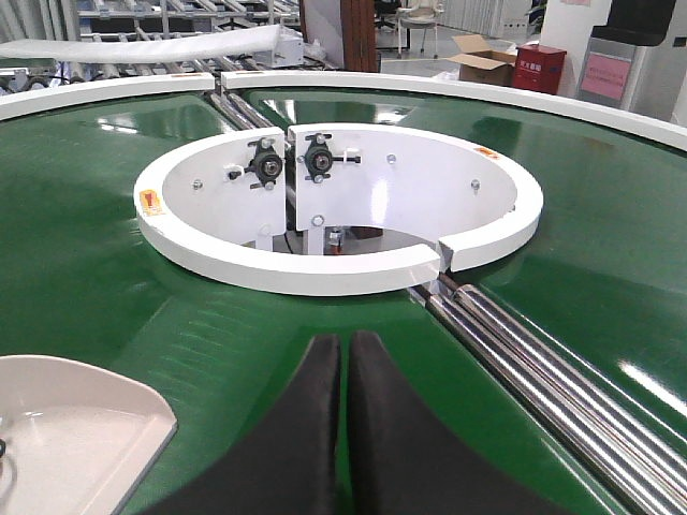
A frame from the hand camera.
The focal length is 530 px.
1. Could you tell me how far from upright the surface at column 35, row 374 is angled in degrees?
9
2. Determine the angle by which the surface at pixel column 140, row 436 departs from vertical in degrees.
87
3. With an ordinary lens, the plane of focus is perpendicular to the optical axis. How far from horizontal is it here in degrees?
59
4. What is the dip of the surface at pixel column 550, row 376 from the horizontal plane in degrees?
1
